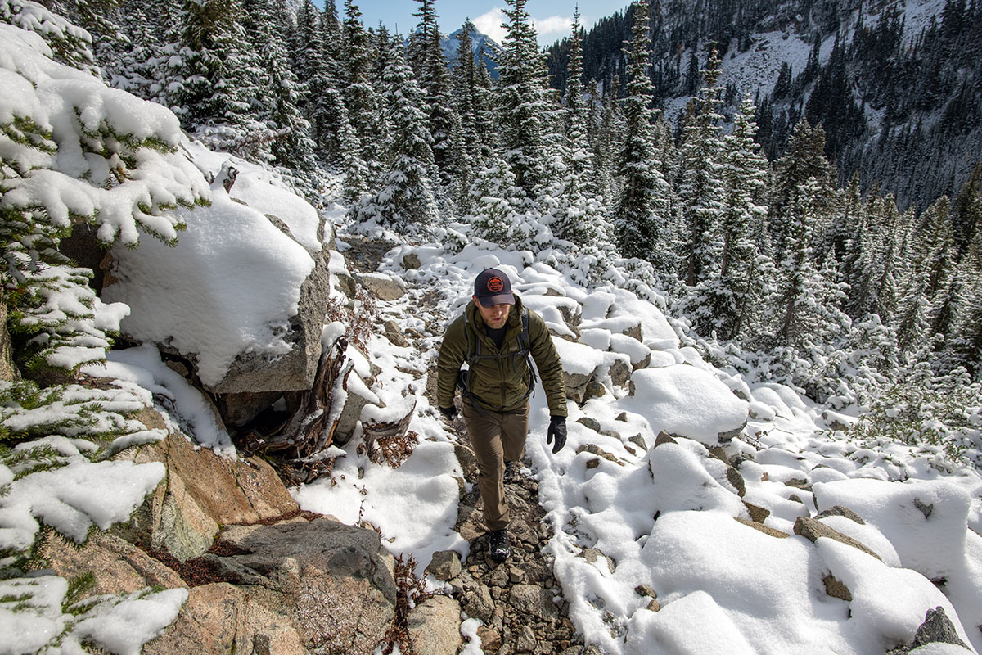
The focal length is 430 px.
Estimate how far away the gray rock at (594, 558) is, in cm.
447.7
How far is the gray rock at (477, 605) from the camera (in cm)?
402.3
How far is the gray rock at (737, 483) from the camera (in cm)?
535.9
